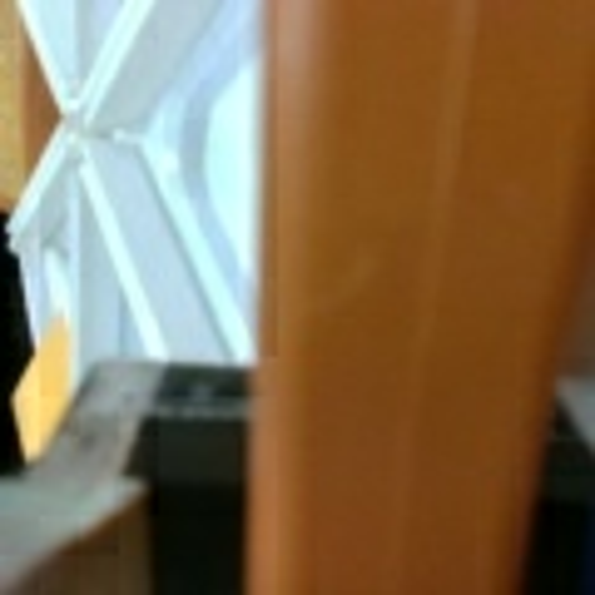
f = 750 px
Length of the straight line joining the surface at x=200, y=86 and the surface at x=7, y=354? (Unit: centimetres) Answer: around 32.0 cm
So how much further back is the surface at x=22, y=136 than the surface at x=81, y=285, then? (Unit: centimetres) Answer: around 7.2 cm
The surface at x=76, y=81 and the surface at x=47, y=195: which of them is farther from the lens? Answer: the surface at x=47, y=195
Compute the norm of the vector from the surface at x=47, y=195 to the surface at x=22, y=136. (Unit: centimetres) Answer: around 5.6 cm
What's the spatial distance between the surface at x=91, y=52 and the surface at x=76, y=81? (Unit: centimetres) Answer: around 0.9 cm
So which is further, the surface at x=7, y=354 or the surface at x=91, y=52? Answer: the surface at x=7, y=354
